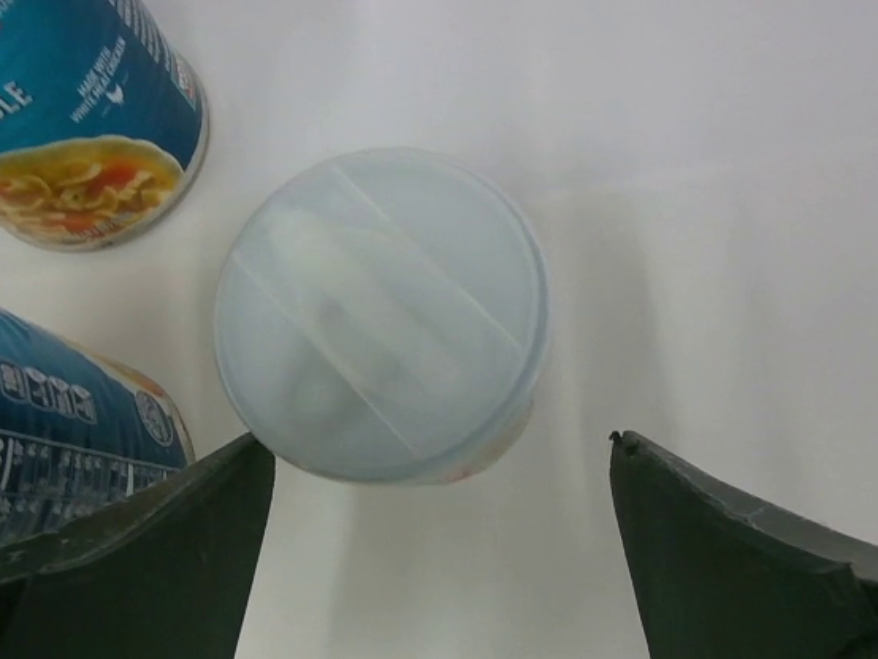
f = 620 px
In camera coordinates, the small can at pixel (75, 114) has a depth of 6.2 in.
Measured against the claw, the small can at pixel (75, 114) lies left.
